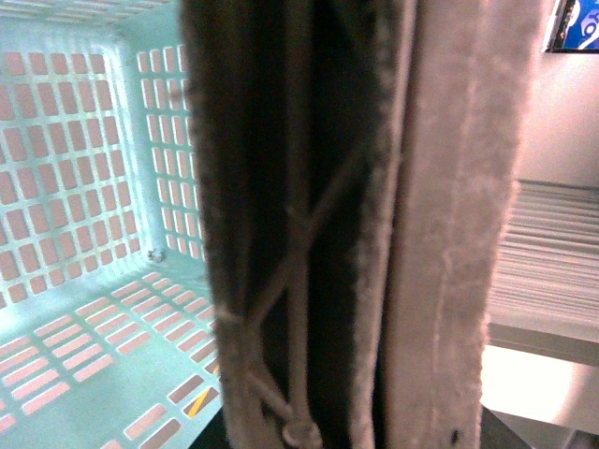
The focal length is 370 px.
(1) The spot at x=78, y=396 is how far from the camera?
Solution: Roughly 229 mm.
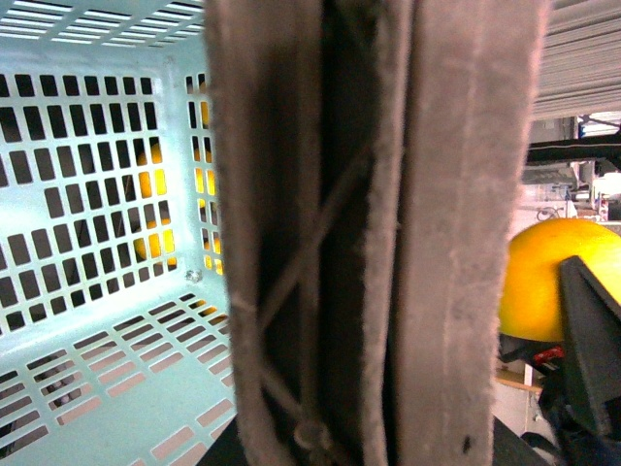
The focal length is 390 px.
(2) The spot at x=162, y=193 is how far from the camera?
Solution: Roughly 308 mm.
